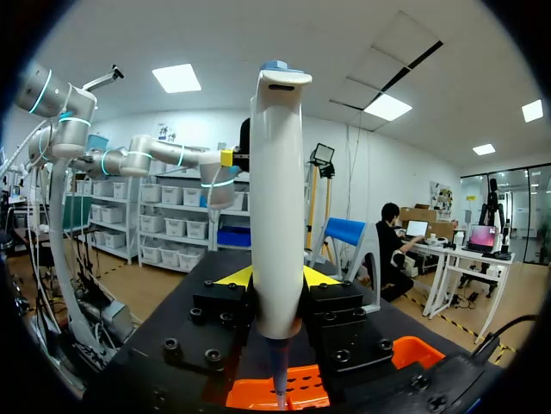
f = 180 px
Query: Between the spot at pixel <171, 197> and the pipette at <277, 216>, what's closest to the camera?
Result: The pipette at <277, 216>.
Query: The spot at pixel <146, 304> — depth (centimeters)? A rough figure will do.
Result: 122cm.
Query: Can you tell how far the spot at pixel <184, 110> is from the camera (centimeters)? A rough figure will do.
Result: 262cm.
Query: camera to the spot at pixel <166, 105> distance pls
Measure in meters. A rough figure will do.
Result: 2.40m.
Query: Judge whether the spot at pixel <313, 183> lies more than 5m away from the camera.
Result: No.
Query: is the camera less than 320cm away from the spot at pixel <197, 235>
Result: Yes.
